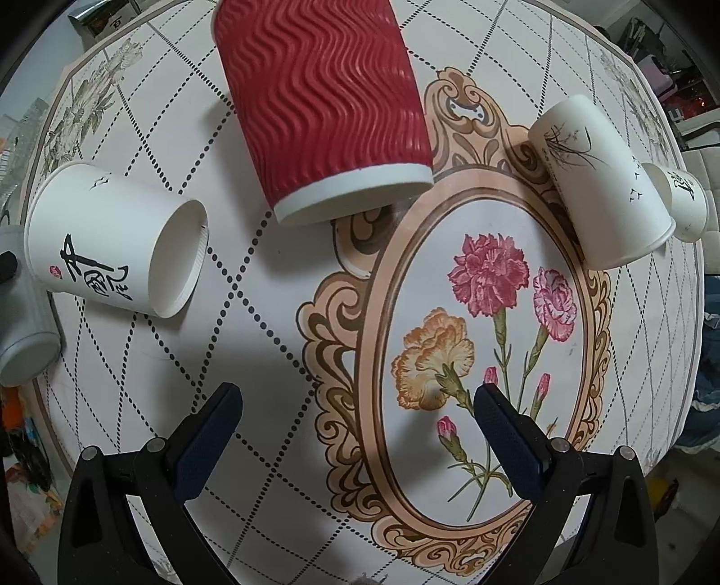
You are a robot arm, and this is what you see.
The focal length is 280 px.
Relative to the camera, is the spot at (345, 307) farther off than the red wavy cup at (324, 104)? Yes.
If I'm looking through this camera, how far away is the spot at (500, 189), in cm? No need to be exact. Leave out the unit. 13
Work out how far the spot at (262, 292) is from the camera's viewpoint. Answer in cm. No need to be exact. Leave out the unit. 13
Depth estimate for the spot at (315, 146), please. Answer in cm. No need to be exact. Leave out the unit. 7
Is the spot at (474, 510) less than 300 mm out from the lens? Yes.
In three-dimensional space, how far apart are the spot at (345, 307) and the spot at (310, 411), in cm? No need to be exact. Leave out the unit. 6
